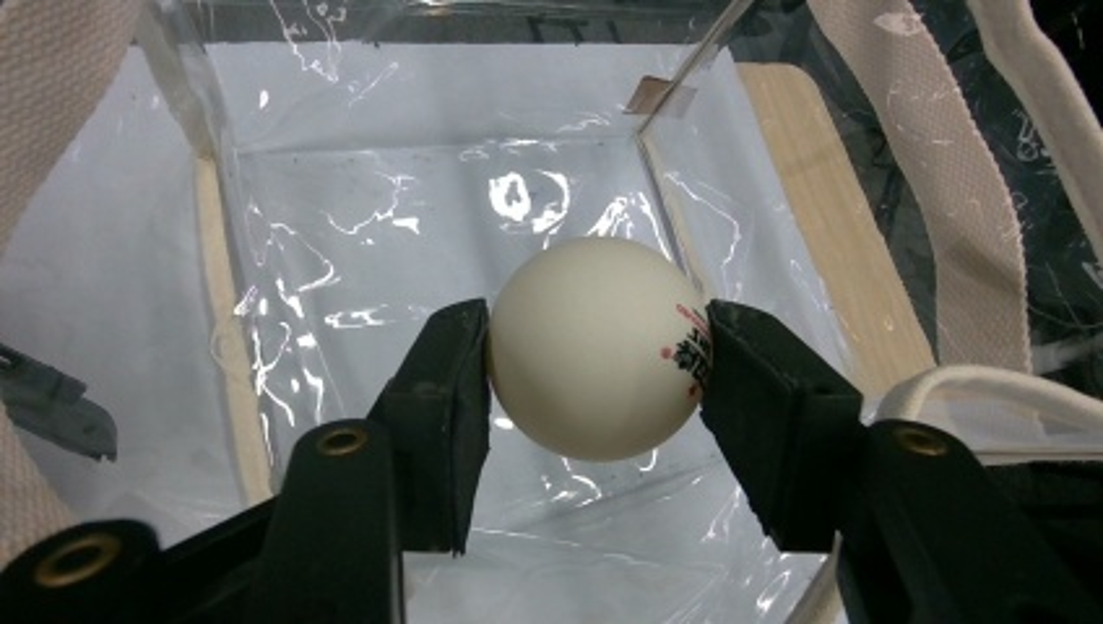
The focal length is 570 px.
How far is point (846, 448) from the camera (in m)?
0.07
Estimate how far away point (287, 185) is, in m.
0.28
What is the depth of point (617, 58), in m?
0.36
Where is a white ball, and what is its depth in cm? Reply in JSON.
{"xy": [597, 349], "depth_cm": 8.0}
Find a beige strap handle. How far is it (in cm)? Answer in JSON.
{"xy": [937, 167], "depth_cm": 17.6}
